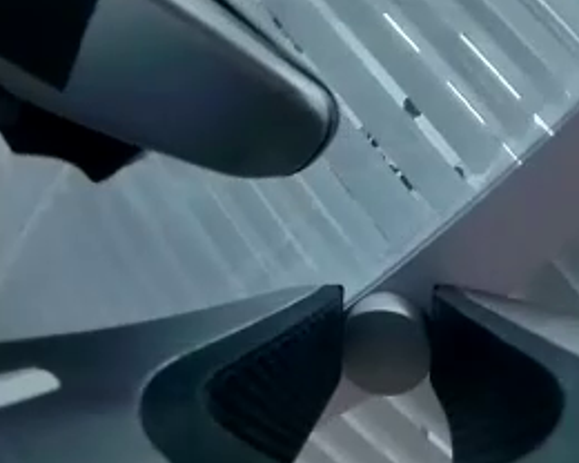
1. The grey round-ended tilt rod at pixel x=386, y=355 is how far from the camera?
Roughly 12.0cm.
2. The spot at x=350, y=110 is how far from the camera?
Roughly 14.3cm.
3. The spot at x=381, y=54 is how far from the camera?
Roughly 13.4cm.
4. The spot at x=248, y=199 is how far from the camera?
Roughly 16.7cm.
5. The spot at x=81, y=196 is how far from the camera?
Roughly 21.4cm.
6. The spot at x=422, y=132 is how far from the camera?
Roughly 13.3cm.
